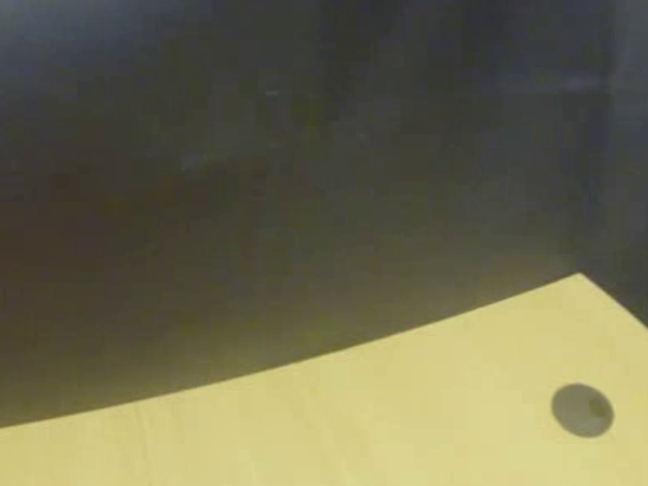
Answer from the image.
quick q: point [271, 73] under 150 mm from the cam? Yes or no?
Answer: no
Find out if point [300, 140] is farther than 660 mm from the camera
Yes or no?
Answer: no
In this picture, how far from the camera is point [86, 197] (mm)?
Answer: 270
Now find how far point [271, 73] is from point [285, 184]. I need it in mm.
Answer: 75
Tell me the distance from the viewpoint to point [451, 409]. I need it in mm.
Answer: 366
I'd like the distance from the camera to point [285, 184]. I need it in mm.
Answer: 323
